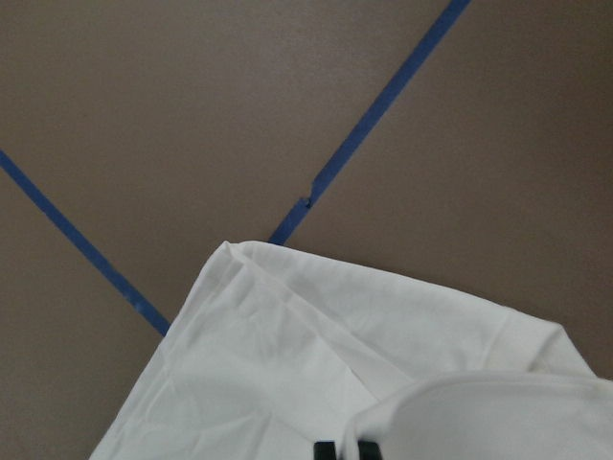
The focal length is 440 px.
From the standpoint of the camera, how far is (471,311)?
0.796ft

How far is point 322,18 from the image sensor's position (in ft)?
0.95

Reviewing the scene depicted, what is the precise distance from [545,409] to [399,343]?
0.08 m

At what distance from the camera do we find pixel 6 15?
383mm

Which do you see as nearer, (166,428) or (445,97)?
(445,97)

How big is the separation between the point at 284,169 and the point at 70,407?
0.746 ft

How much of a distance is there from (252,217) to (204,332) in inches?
3.18

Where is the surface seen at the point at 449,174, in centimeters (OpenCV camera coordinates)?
(8.1, -3.1, 25.3)

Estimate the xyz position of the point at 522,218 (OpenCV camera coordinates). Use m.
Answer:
(0.116, -0.005, 0.240)

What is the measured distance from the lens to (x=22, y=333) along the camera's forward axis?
334mm

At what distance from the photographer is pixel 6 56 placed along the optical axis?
0.38 metres

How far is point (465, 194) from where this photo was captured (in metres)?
0.25

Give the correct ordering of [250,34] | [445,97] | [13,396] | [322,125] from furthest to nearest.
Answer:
1. [13,396]
2. [250,34]
3. [322,125]
4. [445,97]

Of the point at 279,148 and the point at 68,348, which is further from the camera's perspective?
the point at 68,348

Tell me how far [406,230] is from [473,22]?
0.13 m

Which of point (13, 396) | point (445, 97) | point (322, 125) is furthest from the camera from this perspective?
point (13, 396)

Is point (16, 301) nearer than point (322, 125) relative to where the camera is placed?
No

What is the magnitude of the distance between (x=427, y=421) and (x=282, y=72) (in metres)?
0.23

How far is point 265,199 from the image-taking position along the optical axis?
28.8cm

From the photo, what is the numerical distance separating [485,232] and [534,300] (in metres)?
0.04

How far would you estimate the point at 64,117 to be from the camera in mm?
349

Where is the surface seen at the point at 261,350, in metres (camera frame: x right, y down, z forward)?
(-0.028, 0.075, 0.275)

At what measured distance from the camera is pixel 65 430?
1.022ft
